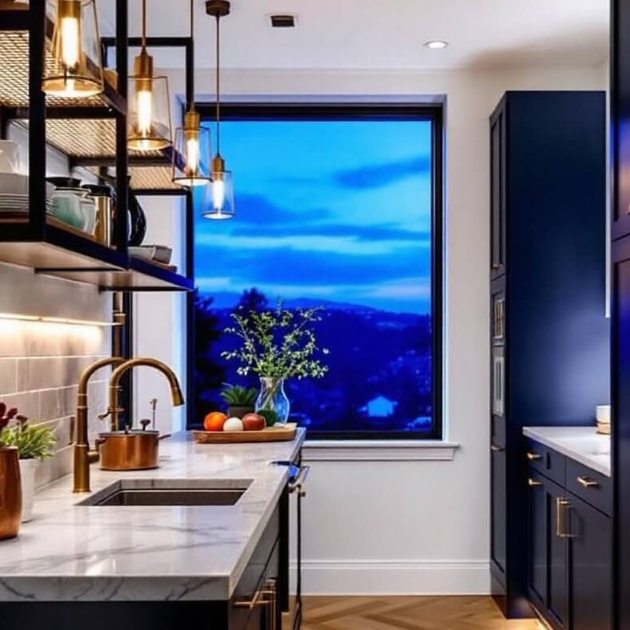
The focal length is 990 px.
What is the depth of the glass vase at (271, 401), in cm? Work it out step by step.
Opposite edges: (274, 378), (274, 423)
Actual size ≈ 20.9 cm
Size in pixels = 423 − 378 = 45 px
Depth = focal length × actual size ÷ size in pixels = 990 × 20.9 ÷ 45 = 459.8 cm
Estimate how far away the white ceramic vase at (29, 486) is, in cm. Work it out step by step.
Opposite edges: (29, 459), (27, 522)
Actual size ≈ 14.4 cm
Size in pixels = √((29 − 27)² + (522 − 459)²) = 63 px
Depth = focal length × actual size ÷ size in pixels = 990 × 14.4 ÷ 63 = 226.3 cm
